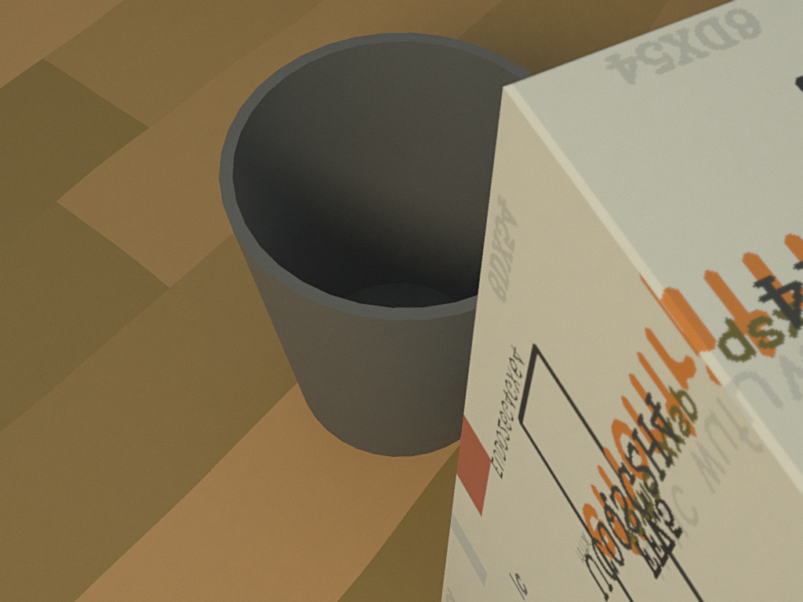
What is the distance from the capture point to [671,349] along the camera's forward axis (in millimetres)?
132

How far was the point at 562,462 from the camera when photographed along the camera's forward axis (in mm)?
179

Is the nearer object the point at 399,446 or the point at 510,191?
the point at 510,191

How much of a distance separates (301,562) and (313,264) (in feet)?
0.263

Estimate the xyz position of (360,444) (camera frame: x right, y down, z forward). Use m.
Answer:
(-0.011, 0.039, 0.328)

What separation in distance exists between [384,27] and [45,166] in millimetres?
125

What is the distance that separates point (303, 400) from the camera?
34.1 centimetres

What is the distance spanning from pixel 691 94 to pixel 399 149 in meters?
0.177

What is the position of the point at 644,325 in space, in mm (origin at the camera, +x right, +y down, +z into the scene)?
(27, 3, 136)

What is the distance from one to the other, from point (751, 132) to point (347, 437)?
203 mm

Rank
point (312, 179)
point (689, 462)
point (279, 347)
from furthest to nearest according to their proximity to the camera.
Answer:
point (279, 347) > point (312, 179) > point (689, 462)

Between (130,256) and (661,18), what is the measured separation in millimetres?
202

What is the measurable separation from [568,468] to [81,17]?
0.305 meters

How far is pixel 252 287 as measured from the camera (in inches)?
14.23

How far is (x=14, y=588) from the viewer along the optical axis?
0.310m

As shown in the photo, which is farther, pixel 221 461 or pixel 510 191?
pixel 221 461

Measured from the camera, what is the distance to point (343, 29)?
42.0 centimetres

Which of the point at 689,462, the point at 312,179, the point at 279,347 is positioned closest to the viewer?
the point at 689,462

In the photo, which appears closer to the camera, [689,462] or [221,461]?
[689,462]

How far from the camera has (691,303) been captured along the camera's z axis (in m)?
0.129

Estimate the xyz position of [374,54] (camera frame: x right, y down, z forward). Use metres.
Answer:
(-0.007, -0.060, 0.294)

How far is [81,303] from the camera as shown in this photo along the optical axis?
1.173ft

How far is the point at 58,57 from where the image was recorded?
411 mm
